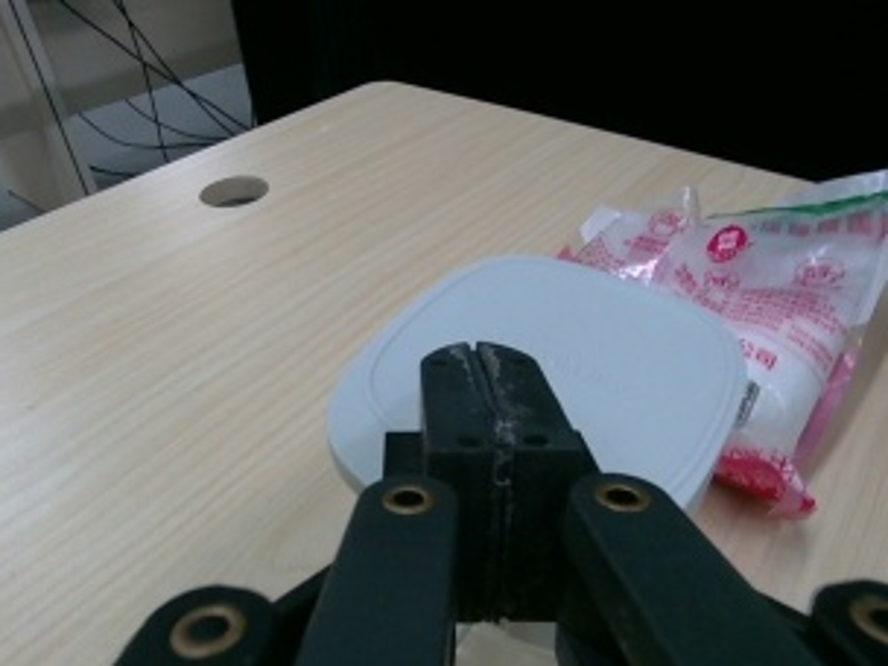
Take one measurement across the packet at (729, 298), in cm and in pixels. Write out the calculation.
True size ≈ 14.2 cm
Endpoints: (577, 247), (859, 342)
Size in pixels = √((859 − 577)² + (342 − 247)²) = 298 px
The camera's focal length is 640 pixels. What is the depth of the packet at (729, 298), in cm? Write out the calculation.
Depth = focal length × true size / size in pixels = 640 × 14.2 / 298 = 30.5 cm
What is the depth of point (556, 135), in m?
0.528
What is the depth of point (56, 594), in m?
0.219
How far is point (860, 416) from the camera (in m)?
0.278
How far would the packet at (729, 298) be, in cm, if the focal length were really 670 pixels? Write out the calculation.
Depth = focal length × true size / size in pixels = 670 × 14.2 / 298 = 31.9 cm
